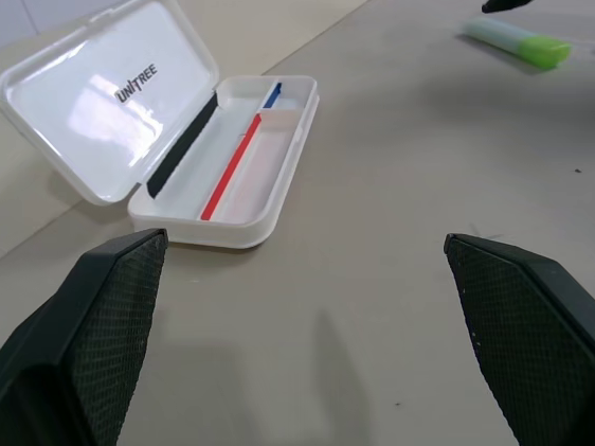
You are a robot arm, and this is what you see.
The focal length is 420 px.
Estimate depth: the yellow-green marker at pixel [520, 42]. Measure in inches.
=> 15.4
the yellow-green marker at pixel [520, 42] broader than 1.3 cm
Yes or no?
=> yes
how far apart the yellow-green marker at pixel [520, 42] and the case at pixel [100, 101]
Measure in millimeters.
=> 378
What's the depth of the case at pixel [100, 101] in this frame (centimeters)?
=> 26.1
